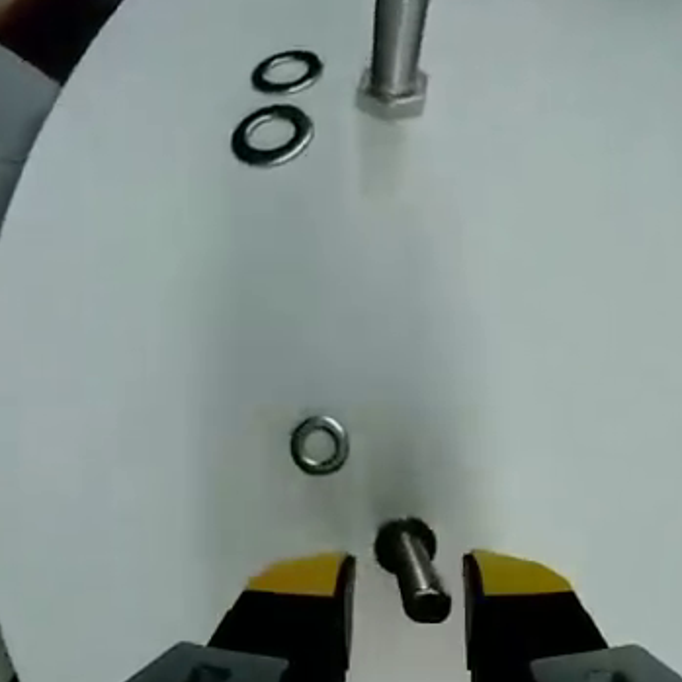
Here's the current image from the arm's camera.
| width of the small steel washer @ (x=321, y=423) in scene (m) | 0.018 |
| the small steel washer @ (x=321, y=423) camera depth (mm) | 135 |
